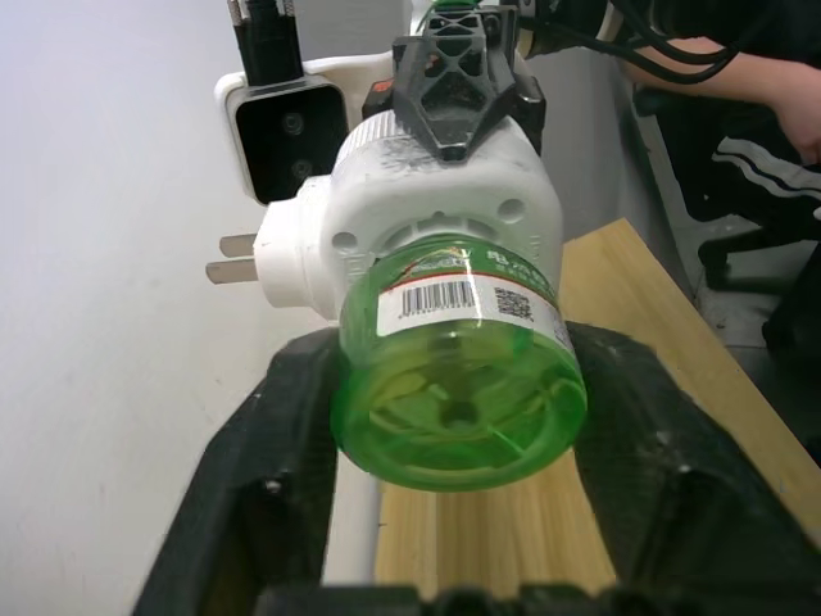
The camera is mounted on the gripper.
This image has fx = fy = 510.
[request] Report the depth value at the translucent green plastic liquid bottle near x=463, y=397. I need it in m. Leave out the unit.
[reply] 0.08
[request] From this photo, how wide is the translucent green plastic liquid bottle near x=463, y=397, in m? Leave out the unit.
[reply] 0.03
